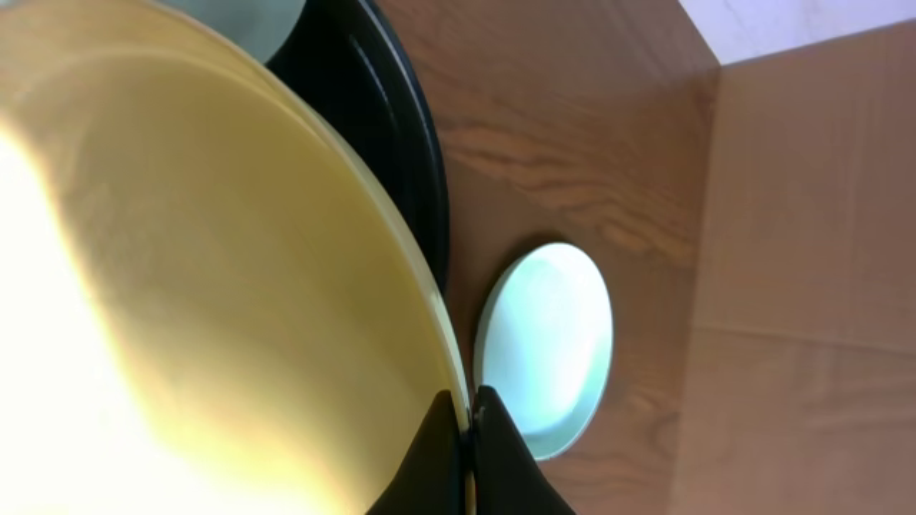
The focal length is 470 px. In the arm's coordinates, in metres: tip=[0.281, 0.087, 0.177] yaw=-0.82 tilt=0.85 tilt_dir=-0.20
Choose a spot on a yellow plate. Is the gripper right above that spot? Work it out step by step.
Yellow plate: at (231, 359)
Spot straight below the gripper: (385, 400)
Offset right in the picture: about -0.024 m
Offset up in the picture: about 0.007 m
Picture right, in the arm's axes = (cos(yaw), sin(yaw)) = (cos(-0.82), sin(-0.82)) = (0.682, -0.731)
Picture up, in the arm's axes = (-sin(yaw), cos(yaw)) = (0.731, 0.682)
Move = offset right * picture right + offset up * picture up = -0.024 * (0.682, -0.731) + 0.007 * (0.731, 0.682) = (-0.011, 0.022) m
Goal = tip + move = (0.281, 0.087) + (-0.011, 0.022) = (0.270, 0.109) m
Distance to move = sqrt((-0.011)^2 + 0.022^2) = 0.025 m
Lined up (within 0.02 m)? 0.025 >= 0.02, so no
